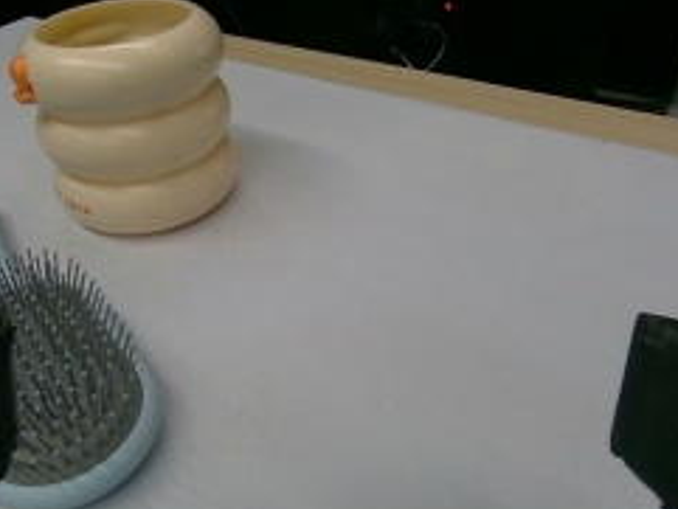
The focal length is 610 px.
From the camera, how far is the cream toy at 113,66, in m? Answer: 0.266 m
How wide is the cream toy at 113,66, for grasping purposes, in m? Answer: 0.096 m
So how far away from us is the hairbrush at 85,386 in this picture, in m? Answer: 0.207 m
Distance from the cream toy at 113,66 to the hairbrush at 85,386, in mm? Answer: 143 mm
